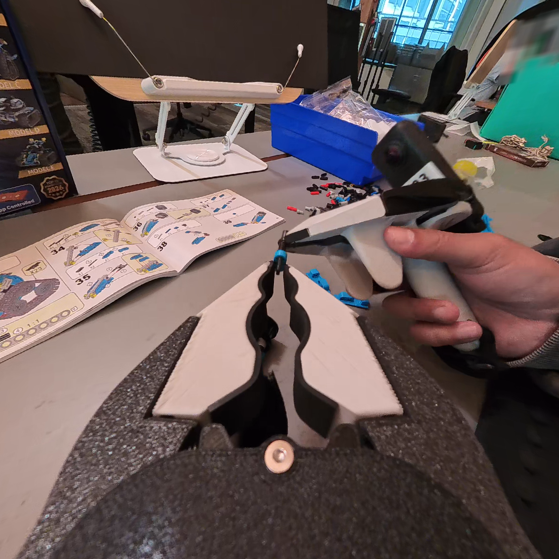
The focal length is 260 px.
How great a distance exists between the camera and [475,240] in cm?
16.6

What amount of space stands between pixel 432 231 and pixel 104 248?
0.995 ft

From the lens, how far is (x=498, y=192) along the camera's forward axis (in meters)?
0.63

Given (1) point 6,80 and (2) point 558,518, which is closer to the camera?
(2) point 558,518

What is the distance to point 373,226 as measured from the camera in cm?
16.9

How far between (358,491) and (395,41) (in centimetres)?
672.9

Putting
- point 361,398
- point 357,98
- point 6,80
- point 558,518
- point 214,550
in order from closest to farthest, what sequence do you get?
point 214,550, point 361,398, point 558,518, point 6,80, point 357,98

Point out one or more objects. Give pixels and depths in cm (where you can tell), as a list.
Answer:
- instruction booklet (115,258): 26.5 cm
- dark box (16,116): 28.4 cm
- thin black pin (278,265)

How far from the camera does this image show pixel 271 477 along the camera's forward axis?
0.156ft

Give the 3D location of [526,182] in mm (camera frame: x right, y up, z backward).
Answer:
(684, 263, -713)

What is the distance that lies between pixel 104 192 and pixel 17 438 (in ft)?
1.11

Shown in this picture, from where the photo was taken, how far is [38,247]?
275mm

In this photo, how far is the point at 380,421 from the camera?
0.198 feet

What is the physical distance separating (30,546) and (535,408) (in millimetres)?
290

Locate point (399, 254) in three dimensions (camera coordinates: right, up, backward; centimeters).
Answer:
(8.0, 1.6, -17.1)

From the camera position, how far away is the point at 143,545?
0.128 ft

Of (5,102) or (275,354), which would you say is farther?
(5,102)

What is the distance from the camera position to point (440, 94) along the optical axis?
2.51 metres
